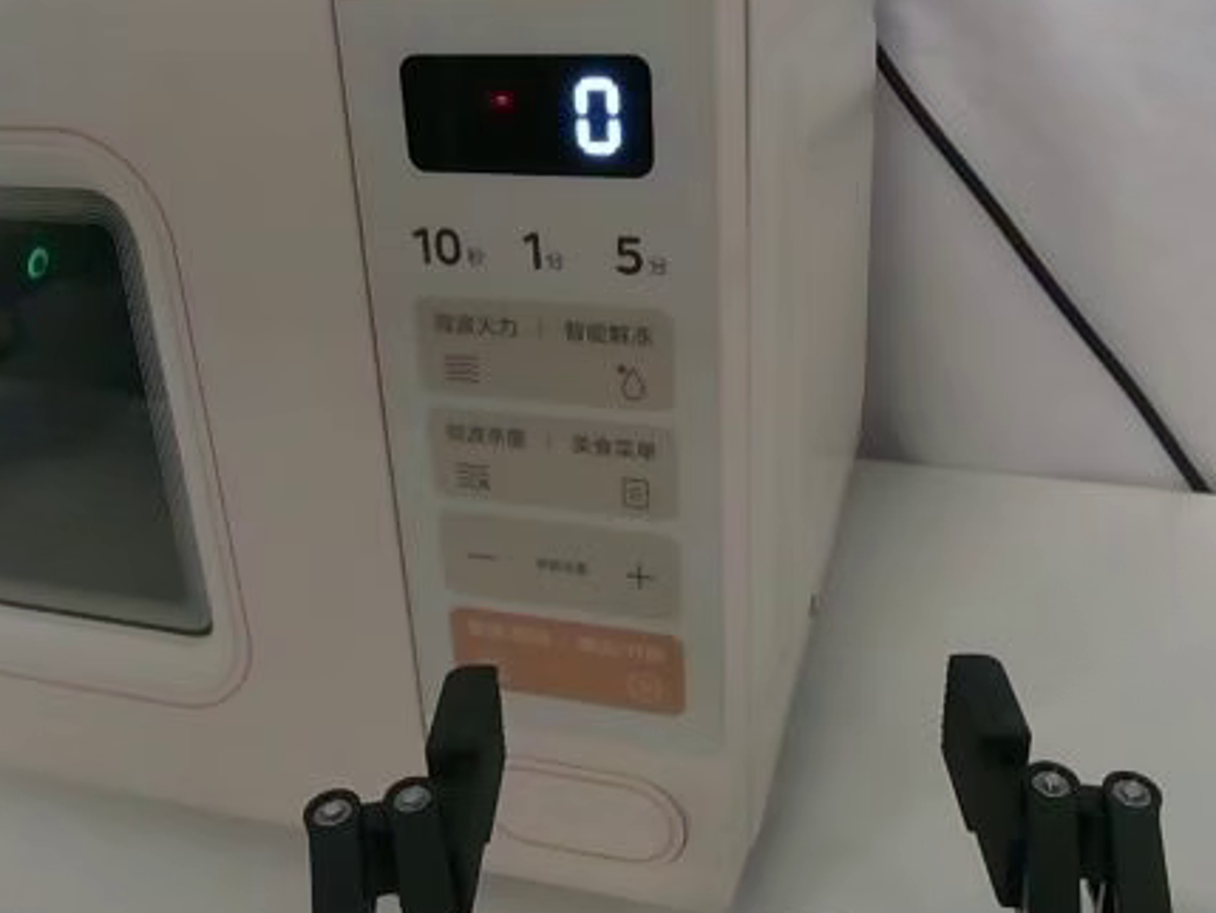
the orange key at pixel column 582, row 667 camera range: 0.267 meters
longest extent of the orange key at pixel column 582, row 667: 0.058 meters
